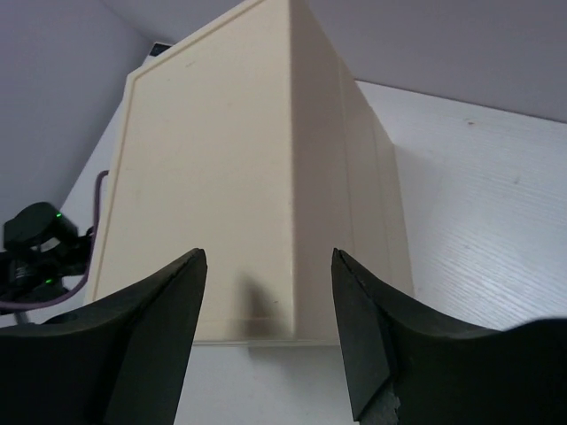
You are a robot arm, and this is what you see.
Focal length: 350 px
> Could you estimate how far pixel (71, 142) is from the camera?
Pixel (71, 142) appears at a camera distance of 33.3 inches.
> Let me check the distance from pixel (104, 127) to pixel (523, 94).
The distance separating pixel (104, 127) and pixel (523, 94) is roughly 35.1 inches.
> Which would the camera see as farther away: pixel (523, 94) or pixel (134, 286)?
Ranking pixel (523, 94) and pixel (134, 286) by depth, the farther comes out as pixel (523, 94).
> As seen in the photo, which lies farther from the camera: pixel (37, 193) or pixel (513, 279)?
Between pixel (37, 193) and pixel (513, 279), the object deeper in the scene is pixel (37, 193).
> Camera-to-pixel (104, 127) range?
The camera is separated from pixel (104, 127) by 34.7 inches.
